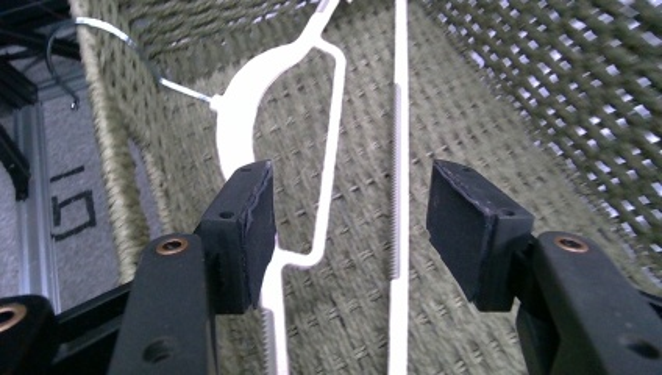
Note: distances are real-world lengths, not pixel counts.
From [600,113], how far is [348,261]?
0.583 feet

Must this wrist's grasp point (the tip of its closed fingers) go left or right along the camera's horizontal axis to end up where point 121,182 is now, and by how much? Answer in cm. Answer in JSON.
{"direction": "left", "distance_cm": 8.7}

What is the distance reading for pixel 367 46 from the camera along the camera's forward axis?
0.293 m

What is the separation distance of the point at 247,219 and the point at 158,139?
0.155m

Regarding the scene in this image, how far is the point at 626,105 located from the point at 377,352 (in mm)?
199

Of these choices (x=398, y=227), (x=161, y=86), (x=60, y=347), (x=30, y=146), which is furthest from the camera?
(x=30, y=146)

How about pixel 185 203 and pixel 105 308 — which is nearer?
pixel 105 308

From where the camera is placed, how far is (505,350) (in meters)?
0.197

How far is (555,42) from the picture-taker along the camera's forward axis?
21.0cm

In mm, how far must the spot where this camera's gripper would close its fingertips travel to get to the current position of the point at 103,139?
103

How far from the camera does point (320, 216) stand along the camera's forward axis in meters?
0.233

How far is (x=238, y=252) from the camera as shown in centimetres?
7.7

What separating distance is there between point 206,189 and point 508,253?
210 mm

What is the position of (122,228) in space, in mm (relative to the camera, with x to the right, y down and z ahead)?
(-78, 15, 125)

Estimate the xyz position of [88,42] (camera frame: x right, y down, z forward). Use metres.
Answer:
(-0.114, -0.068, 0.157)

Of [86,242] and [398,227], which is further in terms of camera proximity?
[86,242]

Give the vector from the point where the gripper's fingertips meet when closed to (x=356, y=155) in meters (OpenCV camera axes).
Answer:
(0.014, -0.019, 0.143)

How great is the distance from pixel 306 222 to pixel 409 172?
0.082 metres

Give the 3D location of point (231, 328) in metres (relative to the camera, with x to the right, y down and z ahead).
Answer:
(-0.060, 0.086, 0.205)

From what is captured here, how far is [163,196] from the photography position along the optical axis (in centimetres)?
17.0

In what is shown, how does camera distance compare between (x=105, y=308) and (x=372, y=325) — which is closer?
(x=105, y=308)

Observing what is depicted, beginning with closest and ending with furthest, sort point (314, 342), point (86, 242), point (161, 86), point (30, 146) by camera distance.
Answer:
point (314, 342), point (161, 86), point (86, 242), point (30, 146)

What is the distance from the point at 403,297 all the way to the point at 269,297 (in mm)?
83

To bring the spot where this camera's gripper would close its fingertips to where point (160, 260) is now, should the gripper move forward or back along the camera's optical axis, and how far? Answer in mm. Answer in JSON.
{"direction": "back", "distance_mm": 40}

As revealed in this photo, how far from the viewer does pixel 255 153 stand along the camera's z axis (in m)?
0.254

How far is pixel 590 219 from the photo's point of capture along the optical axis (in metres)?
0.226

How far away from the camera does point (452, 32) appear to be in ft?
0.959
